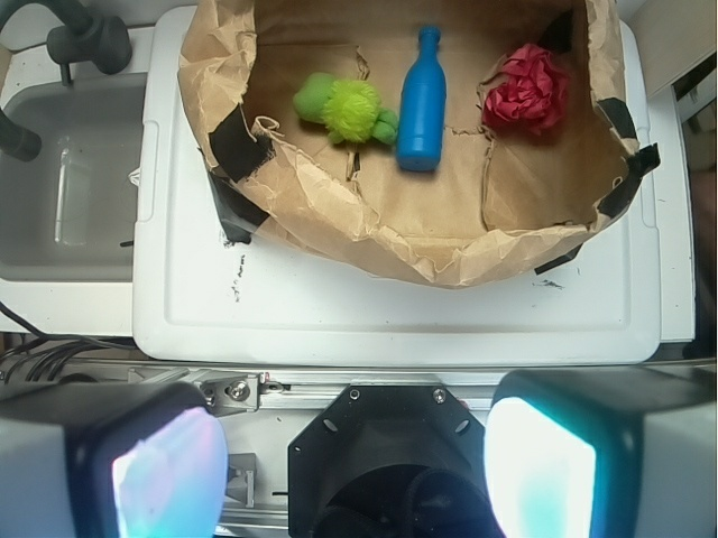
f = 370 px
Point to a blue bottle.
(421, 100)

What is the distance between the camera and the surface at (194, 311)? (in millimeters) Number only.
290

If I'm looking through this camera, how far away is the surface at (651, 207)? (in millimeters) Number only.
283

